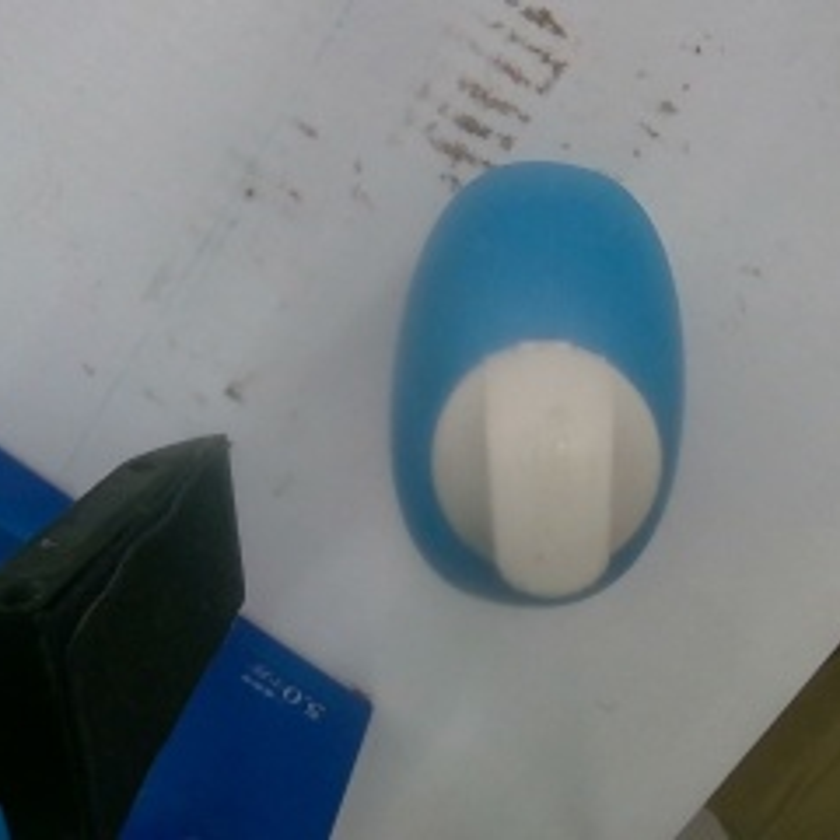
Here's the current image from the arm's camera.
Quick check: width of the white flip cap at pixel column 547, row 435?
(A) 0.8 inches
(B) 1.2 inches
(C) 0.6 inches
B
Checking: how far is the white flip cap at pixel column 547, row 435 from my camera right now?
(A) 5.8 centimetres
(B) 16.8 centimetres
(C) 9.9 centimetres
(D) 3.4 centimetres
C
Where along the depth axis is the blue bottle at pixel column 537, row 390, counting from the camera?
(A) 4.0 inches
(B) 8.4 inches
A
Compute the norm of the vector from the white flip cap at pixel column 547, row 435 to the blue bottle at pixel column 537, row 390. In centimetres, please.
0.7 centimetres.
